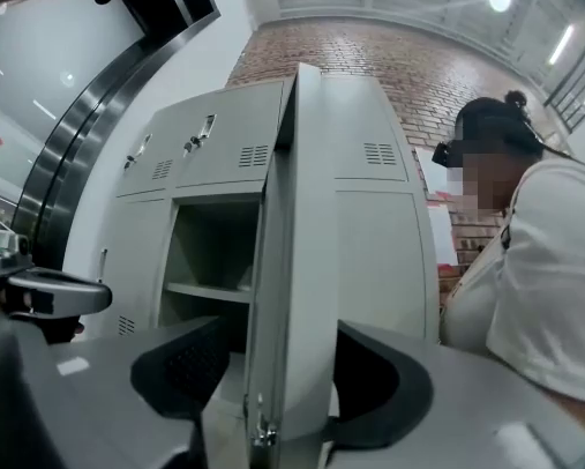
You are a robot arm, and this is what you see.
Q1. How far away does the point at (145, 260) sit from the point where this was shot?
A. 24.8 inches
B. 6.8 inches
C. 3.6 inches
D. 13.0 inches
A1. D. 13.0 inches

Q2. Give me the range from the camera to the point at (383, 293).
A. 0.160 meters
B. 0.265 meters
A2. B. 0.265 meters

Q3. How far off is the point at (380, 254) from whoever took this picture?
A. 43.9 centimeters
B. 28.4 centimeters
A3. B. 28.4 centimeters

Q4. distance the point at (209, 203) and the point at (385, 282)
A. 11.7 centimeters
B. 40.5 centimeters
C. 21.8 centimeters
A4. B. 40.5 centimeters

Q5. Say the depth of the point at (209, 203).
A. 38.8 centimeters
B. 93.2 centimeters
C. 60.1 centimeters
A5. A. 38.8 centimeters

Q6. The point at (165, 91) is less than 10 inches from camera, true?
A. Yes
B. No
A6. B. No

